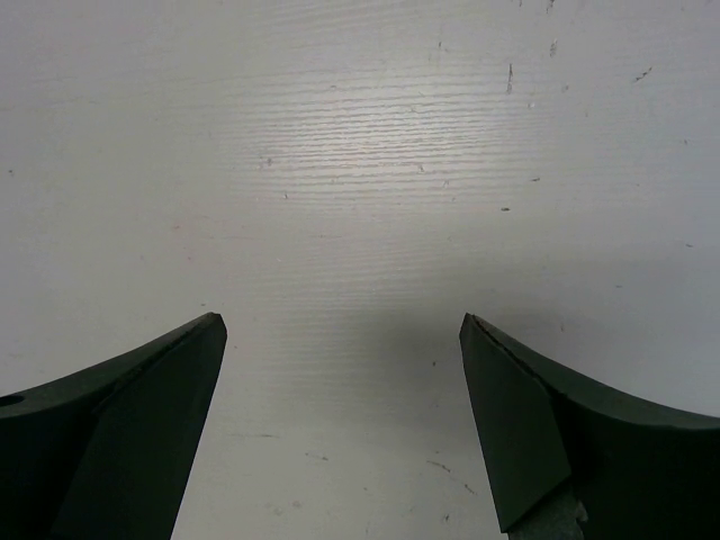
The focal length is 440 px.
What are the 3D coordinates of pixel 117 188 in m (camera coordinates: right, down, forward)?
(-0.158, -0.057, 0.284)

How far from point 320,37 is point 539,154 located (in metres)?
0.137

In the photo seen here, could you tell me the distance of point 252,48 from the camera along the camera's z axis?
0.832ft

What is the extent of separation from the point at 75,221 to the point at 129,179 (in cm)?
5.2

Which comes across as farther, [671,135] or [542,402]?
[671,135]

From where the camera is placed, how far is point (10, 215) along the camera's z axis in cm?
30.3

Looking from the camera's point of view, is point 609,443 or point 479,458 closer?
point 609,443

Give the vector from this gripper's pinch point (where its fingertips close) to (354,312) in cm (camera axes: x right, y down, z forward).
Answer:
(0.3, 0.5, 11.8)

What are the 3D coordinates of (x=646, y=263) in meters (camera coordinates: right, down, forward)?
(0.152, -0.007, 0.232)

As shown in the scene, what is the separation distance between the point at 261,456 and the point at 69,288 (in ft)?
0.581

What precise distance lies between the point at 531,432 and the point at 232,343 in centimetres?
22.9

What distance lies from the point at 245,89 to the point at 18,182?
0.177m

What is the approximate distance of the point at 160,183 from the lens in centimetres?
27.8

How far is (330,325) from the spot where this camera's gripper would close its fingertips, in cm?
12.4

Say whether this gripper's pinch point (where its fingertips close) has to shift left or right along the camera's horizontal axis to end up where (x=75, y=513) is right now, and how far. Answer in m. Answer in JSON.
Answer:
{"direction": "left", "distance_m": 0.042}

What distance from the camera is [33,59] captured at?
0.281 metres

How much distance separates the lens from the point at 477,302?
0.828 ft

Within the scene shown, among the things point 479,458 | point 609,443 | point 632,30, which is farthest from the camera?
point 479,458

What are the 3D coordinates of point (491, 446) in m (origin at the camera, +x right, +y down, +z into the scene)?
(0.035, 0.046, 0.119)

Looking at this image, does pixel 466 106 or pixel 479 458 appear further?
pixel 479 458

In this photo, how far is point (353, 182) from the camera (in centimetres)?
25.5

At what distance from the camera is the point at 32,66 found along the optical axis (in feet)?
0.925

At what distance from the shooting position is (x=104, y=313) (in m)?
0.302

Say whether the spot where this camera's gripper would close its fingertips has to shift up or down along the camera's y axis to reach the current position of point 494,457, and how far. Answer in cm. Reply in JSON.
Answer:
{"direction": "down", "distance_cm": 3.1}

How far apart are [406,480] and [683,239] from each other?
8.29 inches

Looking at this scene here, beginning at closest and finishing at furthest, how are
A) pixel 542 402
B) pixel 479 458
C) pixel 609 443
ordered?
pixel 609 443
pixel 542 402
pixel 479 458

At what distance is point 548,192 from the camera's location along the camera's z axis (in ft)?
0.774
